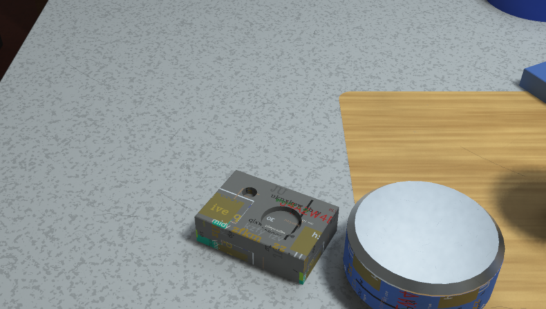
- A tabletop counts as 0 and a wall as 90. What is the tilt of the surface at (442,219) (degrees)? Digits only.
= 0
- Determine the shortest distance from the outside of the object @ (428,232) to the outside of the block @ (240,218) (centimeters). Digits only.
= 1.1
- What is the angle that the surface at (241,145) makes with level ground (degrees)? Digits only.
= 0
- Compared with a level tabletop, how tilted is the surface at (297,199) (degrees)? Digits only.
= 0
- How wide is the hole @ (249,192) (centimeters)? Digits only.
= 0.9
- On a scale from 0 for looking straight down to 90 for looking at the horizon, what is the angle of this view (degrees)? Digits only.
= 51
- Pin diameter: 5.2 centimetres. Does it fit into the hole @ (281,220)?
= No
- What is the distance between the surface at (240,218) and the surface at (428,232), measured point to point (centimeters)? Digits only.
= 10.7
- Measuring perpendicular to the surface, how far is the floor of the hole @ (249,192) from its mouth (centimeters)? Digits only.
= 0.5
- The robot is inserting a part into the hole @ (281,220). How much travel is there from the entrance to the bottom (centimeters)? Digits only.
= 0.4
